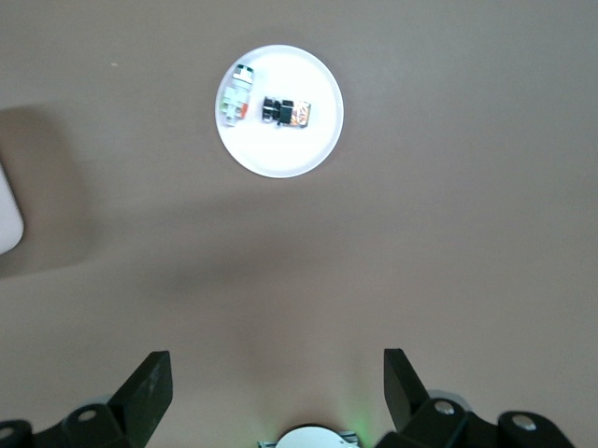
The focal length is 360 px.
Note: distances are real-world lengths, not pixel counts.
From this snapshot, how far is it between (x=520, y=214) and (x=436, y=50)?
0.934 ft

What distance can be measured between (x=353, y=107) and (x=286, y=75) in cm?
10.9

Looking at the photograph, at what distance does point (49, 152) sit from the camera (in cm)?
55.8

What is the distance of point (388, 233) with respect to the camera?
581 mm

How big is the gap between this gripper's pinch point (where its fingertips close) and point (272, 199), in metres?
0.421

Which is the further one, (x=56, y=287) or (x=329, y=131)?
(x=56, y=287)

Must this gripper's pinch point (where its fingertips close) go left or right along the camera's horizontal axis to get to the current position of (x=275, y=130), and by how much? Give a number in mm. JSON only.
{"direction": "left", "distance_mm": 28}

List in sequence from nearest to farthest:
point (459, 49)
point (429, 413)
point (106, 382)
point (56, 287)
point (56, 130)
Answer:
point (429, 413) < point (459, 49) < point (56, 130) < point (56, 287) < point (106, 382)

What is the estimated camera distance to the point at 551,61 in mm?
512

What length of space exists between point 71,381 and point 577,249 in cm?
91.3

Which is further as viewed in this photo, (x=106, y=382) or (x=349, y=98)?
(x=106, y=382)

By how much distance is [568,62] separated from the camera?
0.512m

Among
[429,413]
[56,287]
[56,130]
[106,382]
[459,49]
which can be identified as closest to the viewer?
[429,413]

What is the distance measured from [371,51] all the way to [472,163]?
22.6cm

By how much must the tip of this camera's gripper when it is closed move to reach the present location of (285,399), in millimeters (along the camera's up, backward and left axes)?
(-260, -499, 18)

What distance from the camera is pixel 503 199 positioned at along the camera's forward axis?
56.4 cm

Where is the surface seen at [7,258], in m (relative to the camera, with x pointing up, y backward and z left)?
(-0.055, -0.602, 0.493)

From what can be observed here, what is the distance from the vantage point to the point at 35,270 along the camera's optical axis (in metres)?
0.607

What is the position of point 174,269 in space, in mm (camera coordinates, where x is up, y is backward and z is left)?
(-73, -603, 212)

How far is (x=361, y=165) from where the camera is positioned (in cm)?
55.5

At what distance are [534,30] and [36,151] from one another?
759 mm

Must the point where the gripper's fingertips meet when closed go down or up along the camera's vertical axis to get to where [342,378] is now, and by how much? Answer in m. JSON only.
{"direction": "down", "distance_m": 0.217}

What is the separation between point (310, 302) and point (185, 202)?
26.5 centimetres

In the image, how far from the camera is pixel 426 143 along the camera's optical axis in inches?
21.45

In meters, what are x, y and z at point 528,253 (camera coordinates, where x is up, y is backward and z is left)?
(-0.046, -0.585, -0.371)

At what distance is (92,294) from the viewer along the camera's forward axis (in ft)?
2.025
